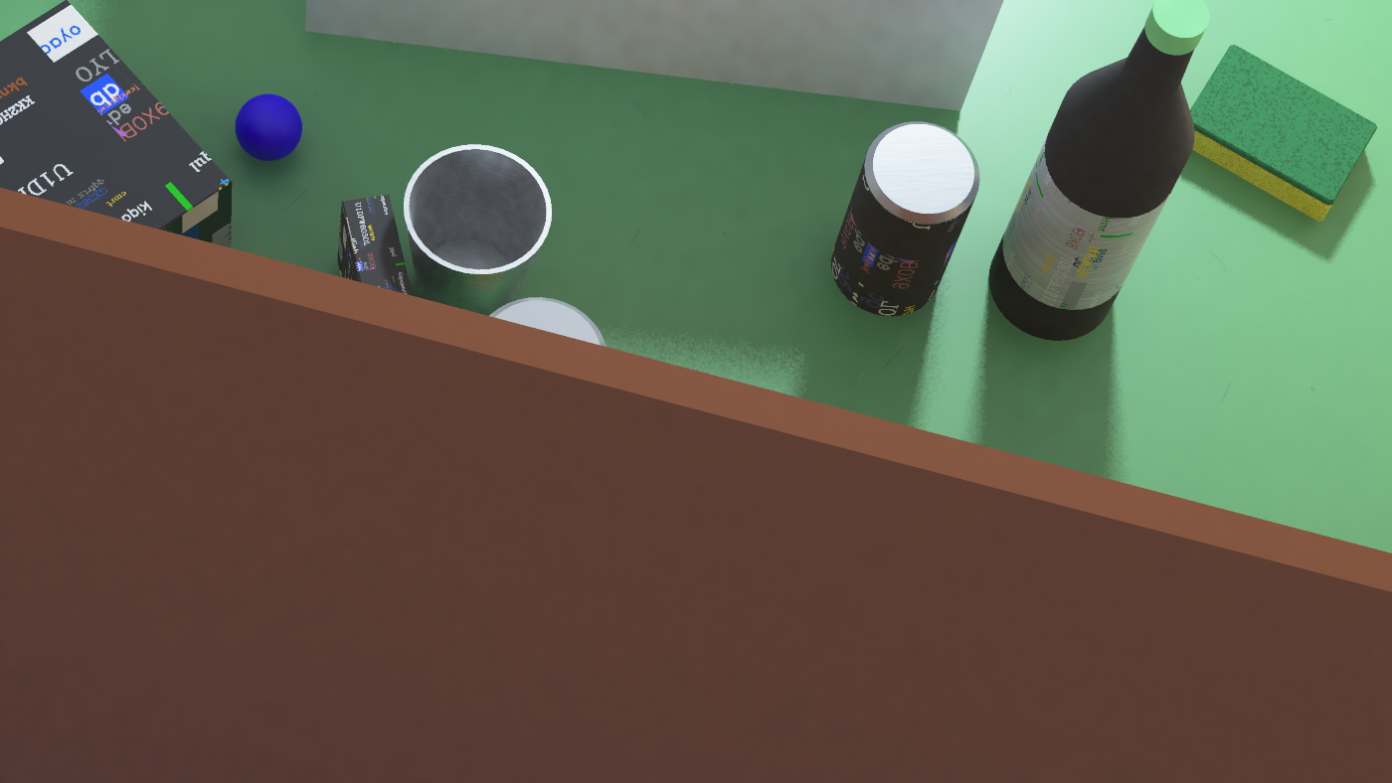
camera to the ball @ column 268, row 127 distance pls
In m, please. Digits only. 1.96
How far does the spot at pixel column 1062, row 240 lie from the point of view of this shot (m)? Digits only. 1.91
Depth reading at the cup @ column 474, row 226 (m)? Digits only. 1.97
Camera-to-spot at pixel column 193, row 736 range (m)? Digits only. 2.14
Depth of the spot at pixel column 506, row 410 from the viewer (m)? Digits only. 1.64
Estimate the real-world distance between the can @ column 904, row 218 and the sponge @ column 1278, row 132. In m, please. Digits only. 0.30
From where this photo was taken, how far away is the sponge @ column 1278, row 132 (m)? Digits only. 2.06
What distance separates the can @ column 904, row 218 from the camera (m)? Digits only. 1.89
